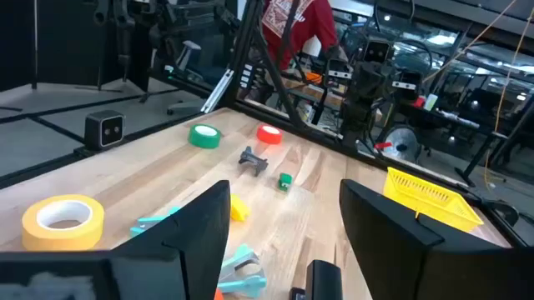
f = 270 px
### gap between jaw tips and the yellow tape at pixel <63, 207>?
around 25.9 centimeters

